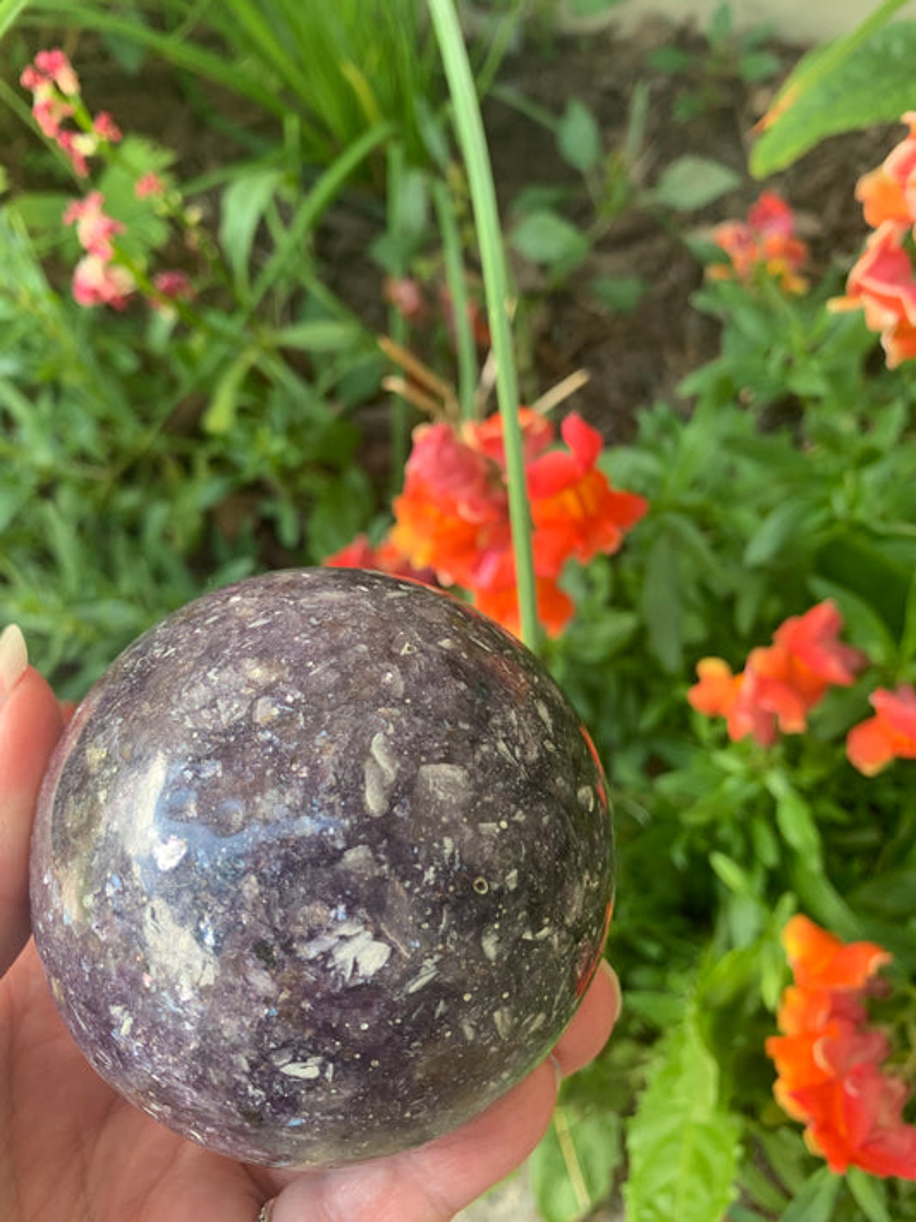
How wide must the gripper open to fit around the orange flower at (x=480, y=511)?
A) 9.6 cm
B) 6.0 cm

B)

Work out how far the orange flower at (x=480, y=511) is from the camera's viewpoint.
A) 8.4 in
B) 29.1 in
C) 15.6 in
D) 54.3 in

C)

